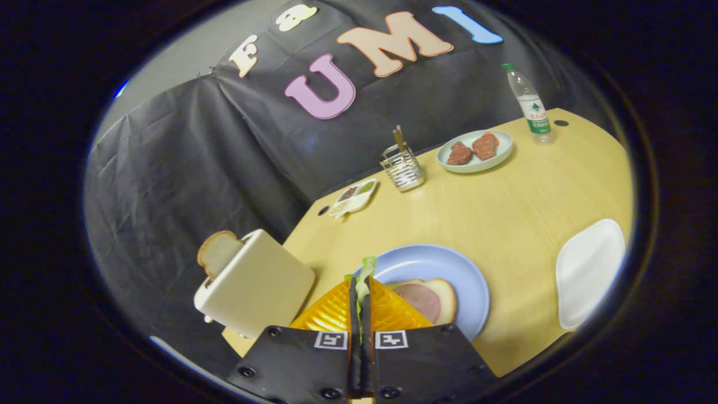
[INFO] camera-to-spot at pixel (281, 145) distance: 920 mm
[INFO] the spot at pixel (383, 86) depth estimate: 611 mm
[INFO] the spot at pixel (447, 82) range from camera: 511 mm
[INFO] distance from camera to the spot at pixel (395, 150): 506 mm
[INFO] the spot at pixel (312, 100) camera distance: 732 mm
